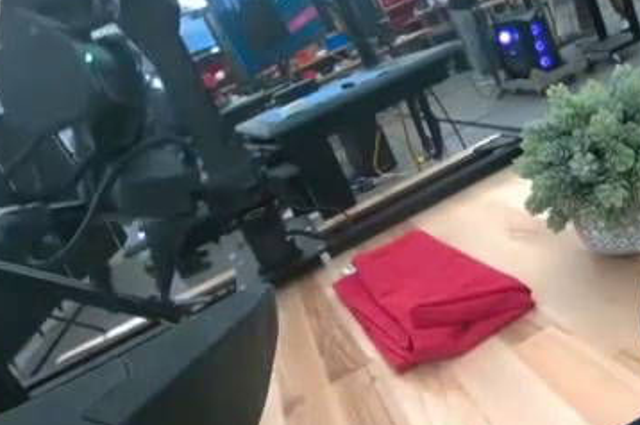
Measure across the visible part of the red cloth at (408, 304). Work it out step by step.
Actual span ≈ 12.4 cm
Opposite edges: (366, 332), (478, 260)
Span in the image = sqrt((478 - 366)^2 + (332 - 260)^2) = 133 px
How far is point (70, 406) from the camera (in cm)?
6.2
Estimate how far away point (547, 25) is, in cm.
438.5
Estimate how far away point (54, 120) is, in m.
0.38
